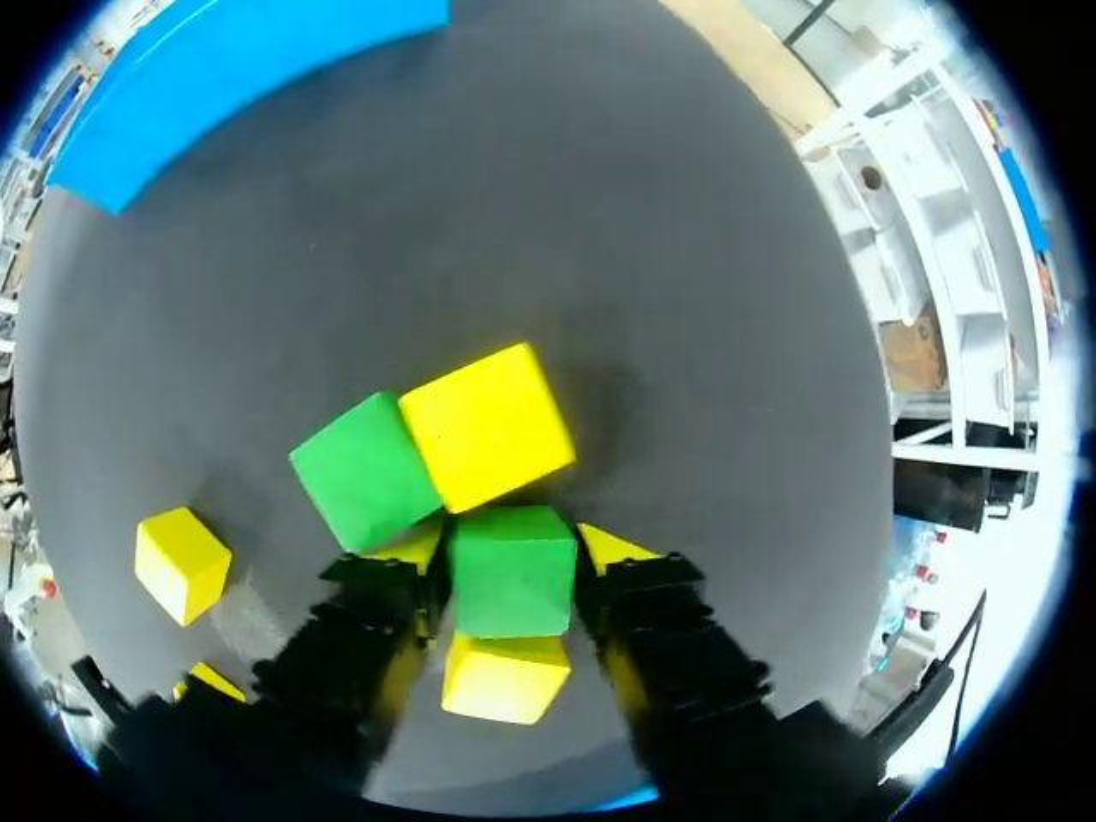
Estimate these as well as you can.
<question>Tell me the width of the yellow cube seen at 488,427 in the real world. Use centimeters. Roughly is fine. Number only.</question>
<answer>3</answer>
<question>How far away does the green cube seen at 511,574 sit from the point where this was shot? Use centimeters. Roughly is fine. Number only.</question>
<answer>8</answer>
